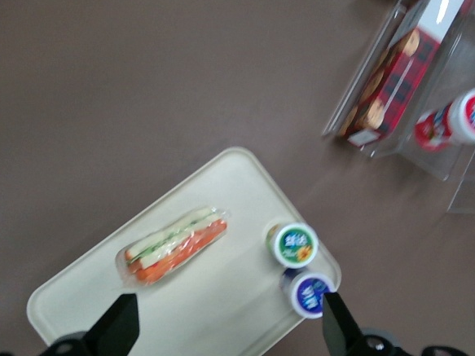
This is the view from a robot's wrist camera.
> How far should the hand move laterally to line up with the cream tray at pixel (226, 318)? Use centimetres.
left 3.1
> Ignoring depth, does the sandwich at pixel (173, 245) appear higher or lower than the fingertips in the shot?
Higher
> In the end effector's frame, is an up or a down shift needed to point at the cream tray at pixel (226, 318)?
down
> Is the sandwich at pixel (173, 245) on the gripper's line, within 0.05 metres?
No
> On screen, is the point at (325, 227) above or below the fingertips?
Above
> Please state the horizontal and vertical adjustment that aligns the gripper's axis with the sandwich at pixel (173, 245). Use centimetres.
left 9.1, then down 5.0
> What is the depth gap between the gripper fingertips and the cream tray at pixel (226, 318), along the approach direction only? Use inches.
11.1
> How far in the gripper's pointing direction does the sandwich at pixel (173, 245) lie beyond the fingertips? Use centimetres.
23.5
